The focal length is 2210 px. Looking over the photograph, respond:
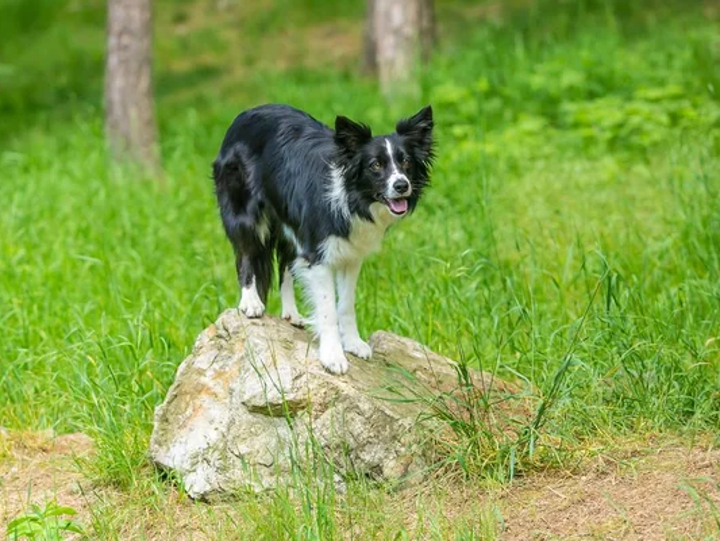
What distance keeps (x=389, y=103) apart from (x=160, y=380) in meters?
11.8

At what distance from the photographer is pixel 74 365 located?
37.2 feet

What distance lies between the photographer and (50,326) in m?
13.9

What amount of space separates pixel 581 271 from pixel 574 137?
754cm

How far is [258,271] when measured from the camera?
10980 mm

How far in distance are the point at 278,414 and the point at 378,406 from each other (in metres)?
0.45

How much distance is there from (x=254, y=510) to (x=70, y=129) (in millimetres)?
17254

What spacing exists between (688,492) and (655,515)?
0.69 ft

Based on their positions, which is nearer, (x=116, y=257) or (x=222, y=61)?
(x=116, y=257)

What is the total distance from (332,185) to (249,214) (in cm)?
113

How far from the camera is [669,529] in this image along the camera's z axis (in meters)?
8.33

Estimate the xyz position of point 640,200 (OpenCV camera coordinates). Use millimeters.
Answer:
(2193, -543, 17252)

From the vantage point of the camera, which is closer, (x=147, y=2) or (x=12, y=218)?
(x=12, y=218)

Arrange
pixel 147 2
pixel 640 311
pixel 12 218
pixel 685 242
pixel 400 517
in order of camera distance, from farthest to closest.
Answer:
pixel 147 2 > pixel 12 218 > pixel 685 242 > pixel 640 311 > pixel 400 517

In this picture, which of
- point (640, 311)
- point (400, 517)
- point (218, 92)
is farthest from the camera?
point (218, 92)

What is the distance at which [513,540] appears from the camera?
8.59 m

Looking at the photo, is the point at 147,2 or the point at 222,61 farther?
the point at 222,61

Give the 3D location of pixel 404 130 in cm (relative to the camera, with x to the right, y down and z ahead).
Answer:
(20, -62, 981)

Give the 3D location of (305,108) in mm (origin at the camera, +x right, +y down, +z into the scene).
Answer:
(-562, -1680, 23035)

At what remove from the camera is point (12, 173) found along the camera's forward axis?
2221 centimetres

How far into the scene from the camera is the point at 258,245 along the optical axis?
434 inches

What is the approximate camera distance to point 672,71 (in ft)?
74.7

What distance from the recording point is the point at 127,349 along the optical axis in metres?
12.5
